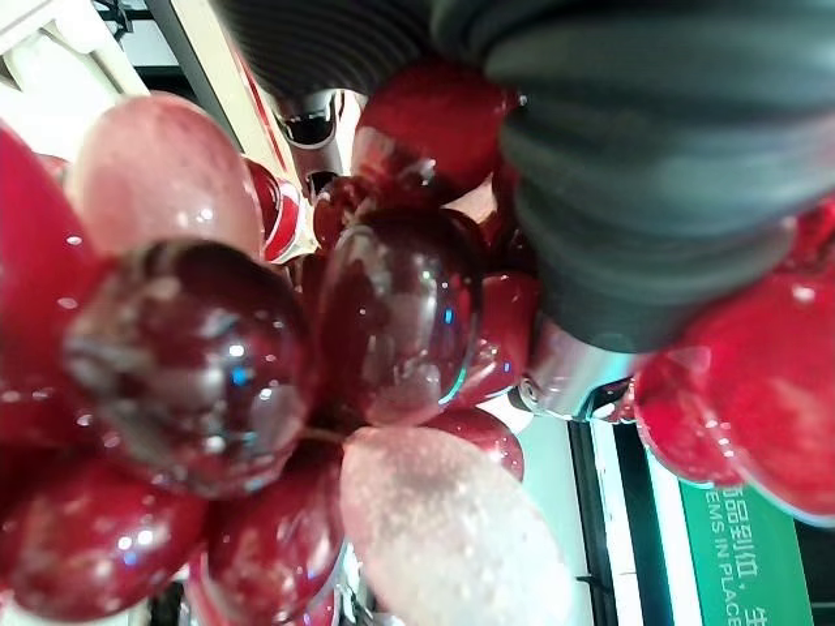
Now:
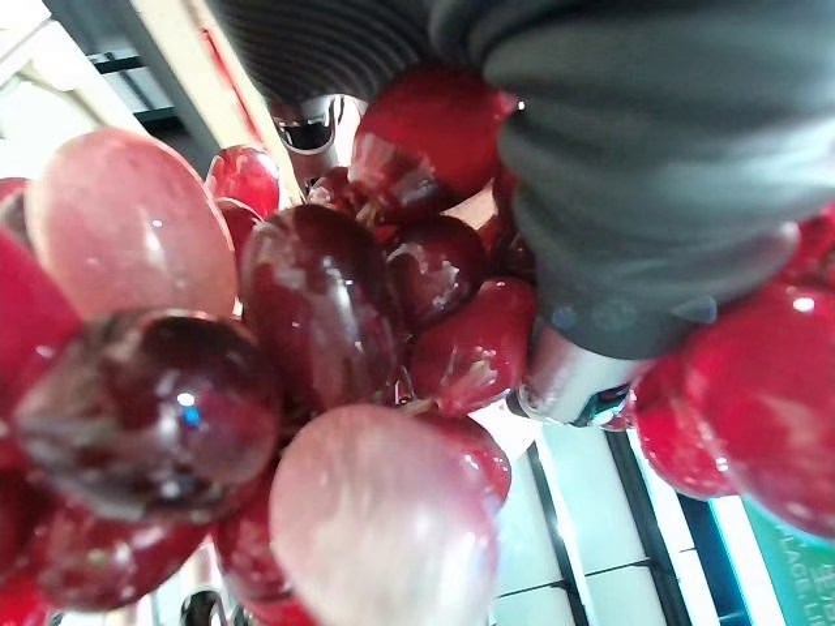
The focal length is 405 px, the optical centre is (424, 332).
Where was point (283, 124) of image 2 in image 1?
on the gripper
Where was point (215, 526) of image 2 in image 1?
on the gripper
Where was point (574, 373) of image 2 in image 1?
on the gripper
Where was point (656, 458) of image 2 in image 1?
on the gripper
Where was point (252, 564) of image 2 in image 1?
on the gripper
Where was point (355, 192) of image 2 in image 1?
on the gripper
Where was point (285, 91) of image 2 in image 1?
on the gripper
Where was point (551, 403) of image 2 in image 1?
on the gripper
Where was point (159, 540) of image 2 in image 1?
on the gripper
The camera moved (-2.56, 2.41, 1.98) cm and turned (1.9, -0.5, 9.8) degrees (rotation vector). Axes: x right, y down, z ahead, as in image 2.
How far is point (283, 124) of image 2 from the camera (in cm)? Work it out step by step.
Same point in image 1: it moves with the camera, so can't triangulate
Depth by eye ≈ 9.7 cm
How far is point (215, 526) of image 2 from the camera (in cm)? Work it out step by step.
Same point in image 1: it moves with the camera, so can't triangulate
Depth by eye ≈ 6.6 cm
